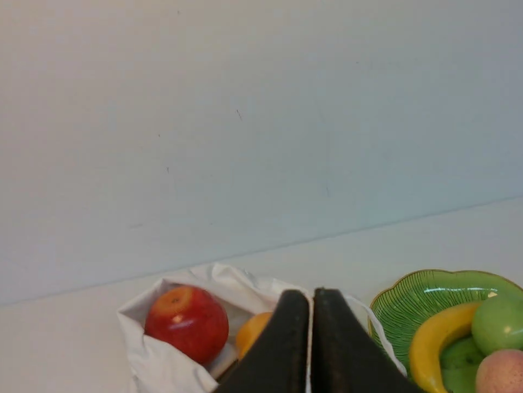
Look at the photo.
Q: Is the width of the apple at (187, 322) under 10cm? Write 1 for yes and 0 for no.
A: 1
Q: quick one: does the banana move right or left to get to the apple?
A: Left.
